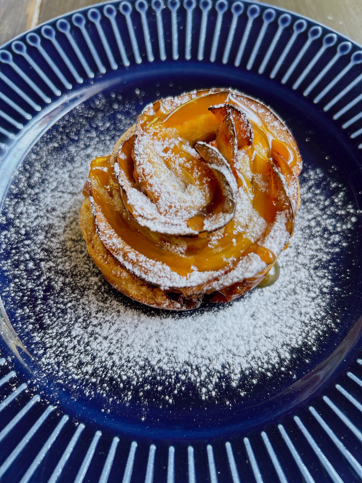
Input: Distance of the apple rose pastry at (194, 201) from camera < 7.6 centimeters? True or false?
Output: false
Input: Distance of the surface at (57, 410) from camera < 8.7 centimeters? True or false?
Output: false
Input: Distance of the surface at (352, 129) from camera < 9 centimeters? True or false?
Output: false
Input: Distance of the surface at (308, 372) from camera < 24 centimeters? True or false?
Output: true
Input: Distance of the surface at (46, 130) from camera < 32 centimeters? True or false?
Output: true
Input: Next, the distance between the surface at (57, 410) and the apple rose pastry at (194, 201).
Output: 10.1 centimeters
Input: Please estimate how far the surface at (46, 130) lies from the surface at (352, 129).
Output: 15.5 centimeters
